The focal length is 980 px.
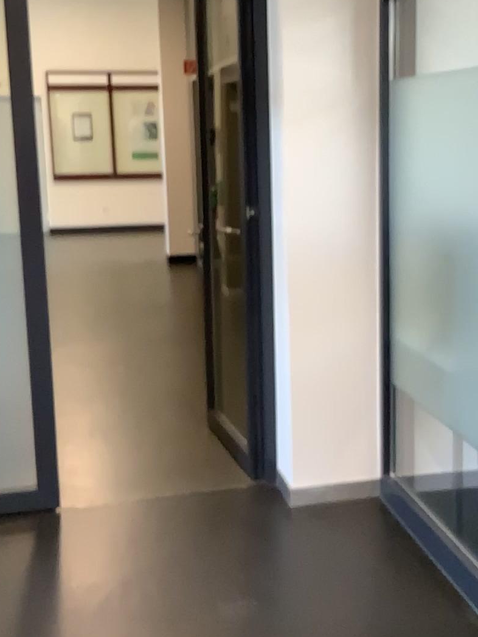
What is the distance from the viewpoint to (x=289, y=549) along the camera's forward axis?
12.1ft

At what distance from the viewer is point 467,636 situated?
9.99 feet

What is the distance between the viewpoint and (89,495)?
4.29m

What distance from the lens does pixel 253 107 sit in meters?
4.11

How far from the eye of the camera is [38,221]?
3986 mm

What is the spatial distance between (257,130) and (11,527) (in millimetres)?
1904

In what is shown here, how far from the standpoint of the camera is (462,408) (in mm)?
3602

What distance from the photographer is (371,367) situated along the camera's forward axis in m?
4.07

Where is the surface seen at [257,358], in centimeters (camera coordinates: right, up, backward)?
(8, -18, -435)

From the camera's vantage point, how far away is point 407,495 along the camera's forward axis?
12.6 ft

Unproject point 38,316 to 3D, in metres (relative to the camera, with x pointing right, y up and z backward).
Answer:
(-0.80, 0.01, -3.99)

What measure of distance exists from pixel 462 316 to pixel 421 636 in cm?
122

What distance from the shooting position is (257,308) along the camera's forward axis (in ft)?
14.2

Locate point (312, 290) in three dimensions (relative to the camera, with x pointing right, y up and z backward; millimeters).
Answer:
(299, 116, -3971)
